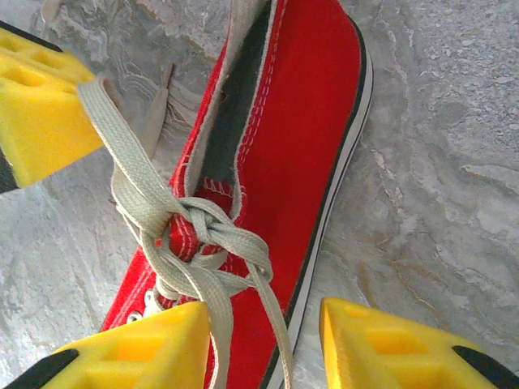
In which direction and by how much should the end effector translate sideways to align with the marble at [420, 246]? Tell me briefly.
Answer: From here, 6.8 centimetres right.
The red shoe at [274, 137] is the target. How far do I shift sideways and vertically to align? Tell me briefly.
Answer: 0.5 centimetres right and 4.0 centimetres up should do it.
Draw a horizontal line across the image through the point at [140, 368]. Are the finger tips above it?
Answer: Yes.
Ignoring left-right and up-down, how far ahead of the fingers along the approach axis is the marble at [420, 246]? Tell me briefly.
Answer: 4.4 centimetres along the approach axis.
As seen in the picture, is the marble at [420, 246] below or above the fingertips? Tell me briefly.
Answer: In the picture, the marble at [420, 246] is above the fingertips.
